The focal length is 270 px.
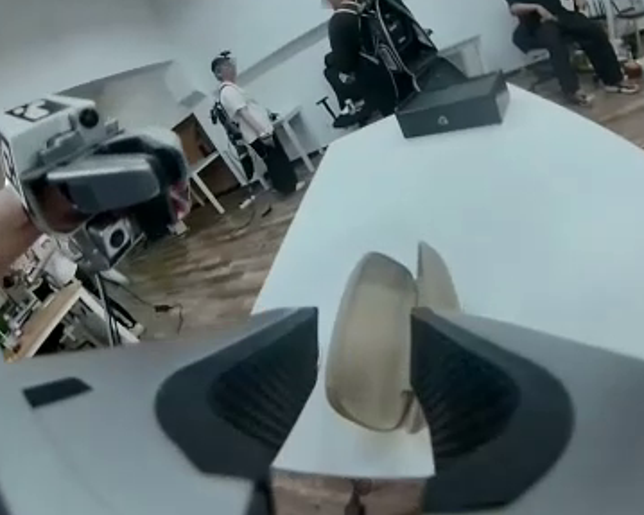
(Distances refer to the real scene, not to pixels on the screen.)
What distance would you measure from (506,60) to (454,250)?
3.337m

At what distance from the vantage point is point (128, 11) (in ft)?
6.490

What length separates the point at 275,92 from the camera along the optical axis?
2.911 m

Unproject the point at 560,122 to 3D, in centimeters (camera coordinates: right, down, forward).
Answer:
(41.1, -20.4, 31.7)

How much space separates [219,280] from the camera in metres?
2.206

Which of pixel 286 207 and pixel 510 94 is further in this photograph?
pixel 286 207

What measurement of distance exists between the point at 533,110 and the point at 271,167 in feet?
8.408

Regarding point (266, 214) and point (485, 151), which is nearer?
point (485, 151)

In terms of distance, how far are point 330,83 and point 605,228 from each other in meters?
3.133

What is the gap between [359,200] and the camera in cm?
51.3

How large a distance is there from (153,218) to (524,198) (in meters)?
0.418

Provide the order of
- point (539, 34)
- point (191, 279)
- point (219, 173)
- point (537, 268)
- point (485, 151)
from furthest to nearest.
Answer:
1. point (219, 173)
2. point (191, 279)
3. point (539, 34)
4. point (485, 151)
5. point (537, 268)

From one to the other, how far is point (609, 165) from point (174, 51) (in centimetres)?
410.5

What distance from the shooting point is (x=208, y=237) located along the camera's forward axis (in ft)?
10.083

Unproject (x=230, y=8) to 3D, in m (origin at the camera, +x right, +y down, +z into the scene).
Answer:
(-1.183, -2.737, 2.193)

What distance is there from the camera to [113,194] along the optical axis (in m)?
0.148

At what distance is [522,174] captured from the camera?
313mm

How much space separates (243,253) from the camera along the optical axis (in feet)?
7.681

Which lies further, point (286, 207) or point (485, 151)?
point (286, 207)

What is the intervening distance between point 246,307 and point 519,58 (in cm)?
366.2

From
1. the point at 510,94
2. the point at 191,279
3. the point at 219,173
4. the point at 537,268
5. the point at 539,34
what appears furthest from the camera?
the point at 219,173

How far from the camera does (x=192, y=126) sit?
10.991ft

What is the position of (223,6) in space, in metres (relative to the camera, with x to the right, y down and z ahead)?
(-1.278, -2.766, 2.183)
